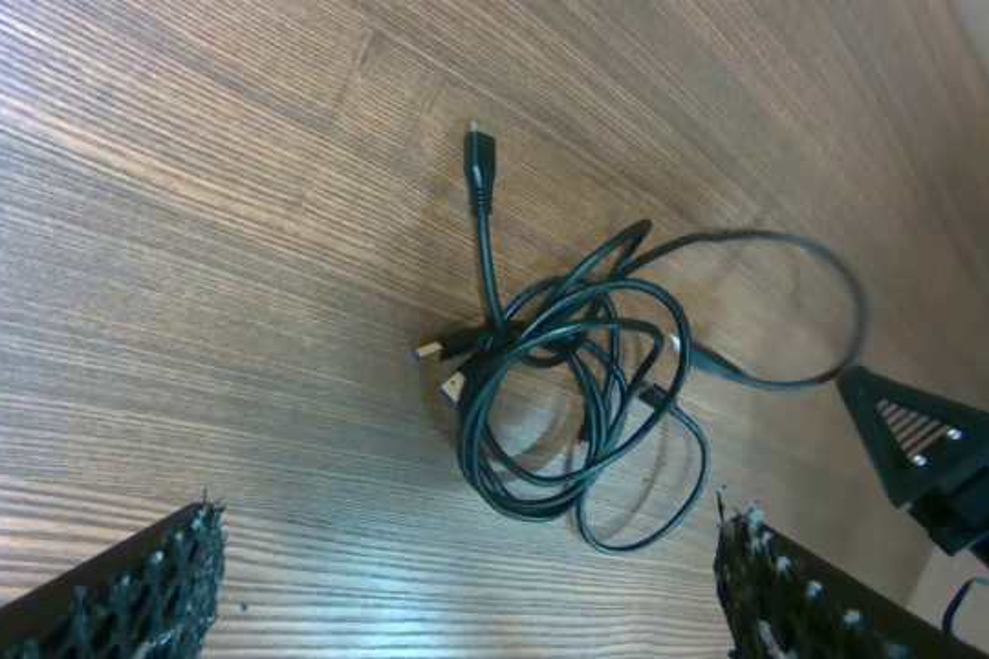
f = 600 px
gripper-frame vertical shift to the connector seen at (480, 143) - up by 1.1 inches
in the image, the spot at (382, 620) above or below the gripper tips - below
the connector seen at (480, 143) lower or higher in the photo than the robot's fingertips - higher
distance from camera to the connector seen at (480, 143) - 11.2 inches
